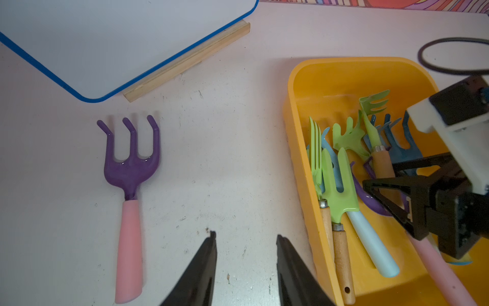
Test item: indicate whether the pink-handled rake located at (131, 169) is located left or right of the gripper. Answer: left
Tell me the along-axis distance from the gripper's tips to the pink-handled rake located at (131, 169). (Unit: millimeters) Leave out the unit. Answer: 135
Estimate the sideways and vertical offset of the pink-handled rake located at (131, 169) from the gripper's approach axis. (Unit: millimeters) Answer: left by 155, then down by 39
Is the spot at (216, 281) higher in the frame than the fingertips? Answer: no
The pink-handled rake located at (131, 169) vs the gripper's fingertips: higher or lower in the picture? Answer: higher
